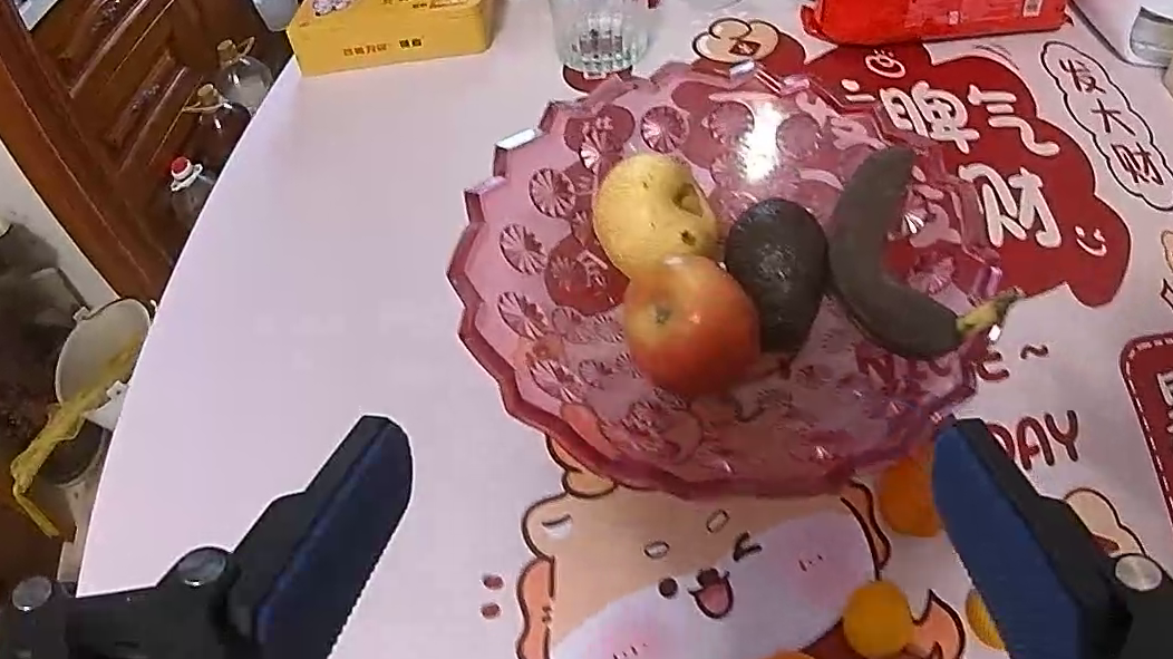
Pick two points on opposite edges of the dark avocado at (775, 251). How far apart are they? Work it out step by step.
True size: about 7.2 cm
Edges: (754, 204), (810, 328)
Size in pixels = sqrt((810 - 754)^2 + (328 - 204)^2) = 136 px
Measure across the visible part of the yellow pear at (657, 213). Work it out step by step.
True size: about 6.4 cm
Edges: (599, 242), (702, 191)
Size in pixels = sqrt((702 - 599)^2 + (242 - 191)^2) = 115 px
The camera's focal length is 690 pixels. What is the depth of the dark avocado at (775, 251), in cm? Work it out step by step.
Depth = focal length * true size / size in pixels = 690 * 7.2 / 136 = 36.5 cm
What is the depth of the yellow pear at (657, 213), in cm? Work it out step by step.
Depth = focal length * true size / size in pixels = 690 * 6.4 / 115 = 38.4 cm
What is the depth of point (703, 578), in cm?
29.0
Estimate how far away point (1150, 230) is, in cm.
42.3
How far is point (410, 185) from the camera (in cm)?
45.5
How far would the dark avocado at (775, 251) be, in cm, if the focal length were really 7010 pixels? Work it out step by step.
Depth = focal length * true size / size in pixels = 7010 * 7.2 / 136 = 371.1 cm
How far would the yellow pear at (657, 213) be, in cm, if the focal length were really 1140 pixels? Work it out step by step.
Depth = focal length * true size / size in pixels = 1140 * 6.4 / 115 = 63.4 cm
